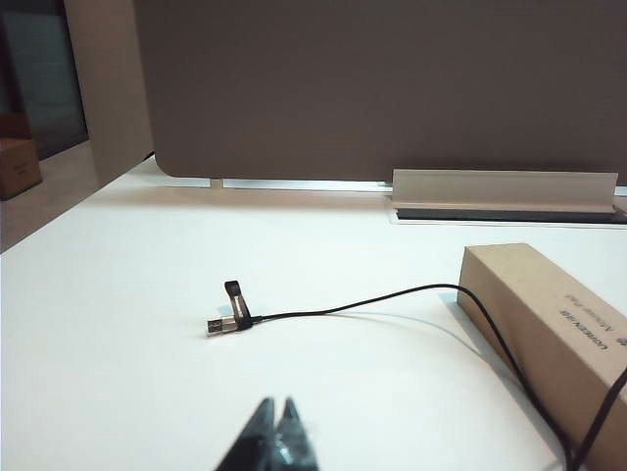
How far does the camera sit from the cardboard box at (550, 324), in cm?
Roughly 32.3 cm.
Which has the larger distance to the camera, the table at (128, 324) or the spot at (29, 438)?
The table at (128, 324).
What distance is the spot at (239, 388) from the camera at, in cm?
Roughly 35.0 cm.
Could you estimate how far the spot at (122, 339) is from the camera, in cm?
Roughly 40.6 cm.
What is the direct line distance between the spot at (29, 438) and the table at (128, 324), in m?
Roughly 0.135 m.
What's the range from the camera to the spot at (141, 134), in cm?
Roughly 209.8 cm.
